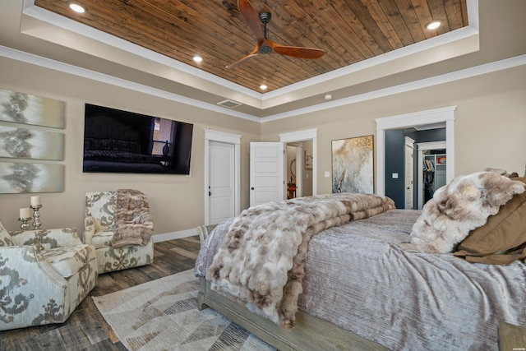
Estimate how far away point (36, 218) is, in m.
2.60
